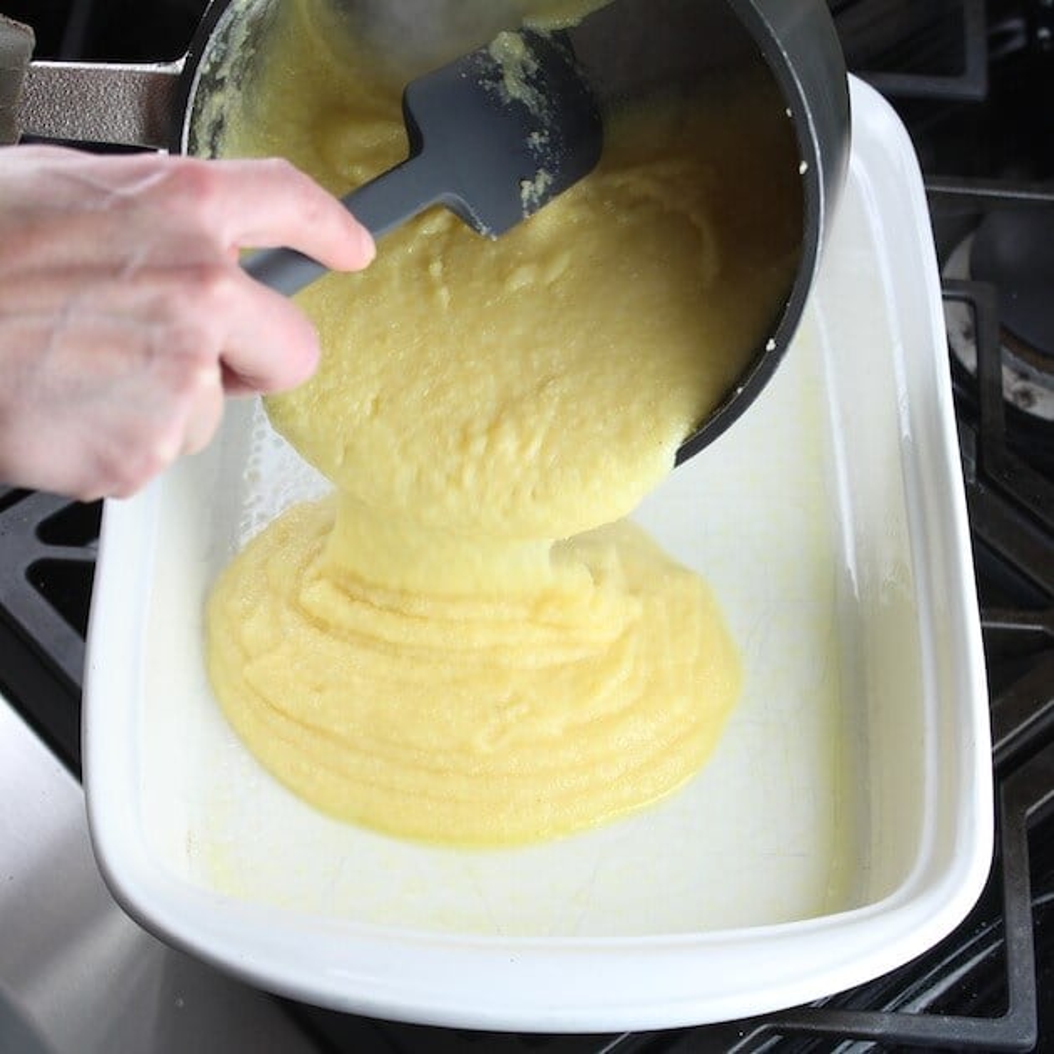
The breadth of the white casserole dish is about 24.5 centimeters.
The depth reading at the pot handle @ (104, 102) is 62.9 centimeters.
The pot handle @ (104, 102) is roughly 2.3 centimeters across.
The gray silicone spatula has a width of 4.9 centimeters.
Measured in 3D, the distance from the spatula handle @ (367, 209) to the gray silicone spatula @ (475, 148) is 4.7 centimeters.
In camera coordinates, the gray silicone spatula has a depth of 60.8 centimeters.
